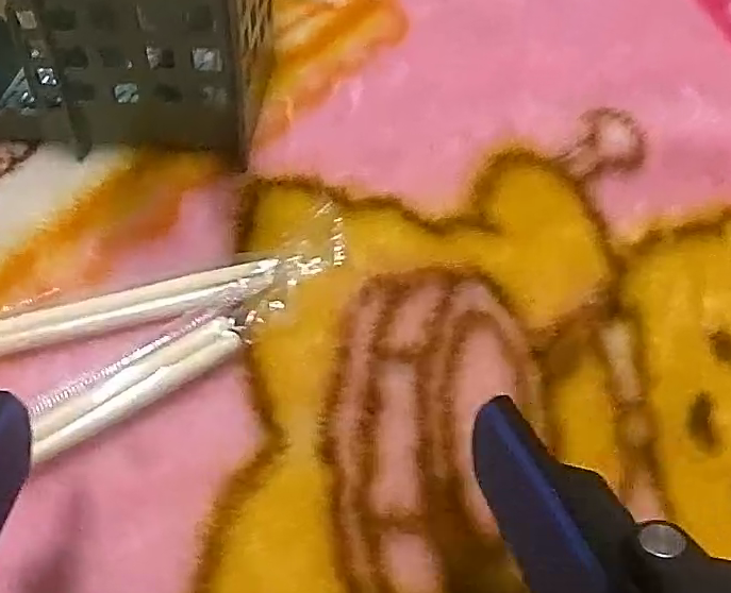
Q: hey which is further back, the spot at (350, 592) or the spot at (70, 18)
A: spot at (70, 18)
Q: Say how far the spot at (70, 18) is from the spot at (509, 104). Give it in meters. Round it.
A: 0.15
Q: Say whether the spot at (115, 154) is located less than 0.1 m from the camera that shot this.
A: no
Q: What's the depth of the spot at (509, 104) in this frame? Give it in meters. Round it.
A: 0.23
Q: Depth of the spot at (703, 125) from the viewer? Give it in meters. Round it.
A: 0.23
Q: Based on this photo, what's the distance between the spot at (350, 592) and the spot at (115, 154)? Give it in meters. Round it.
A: 0.16
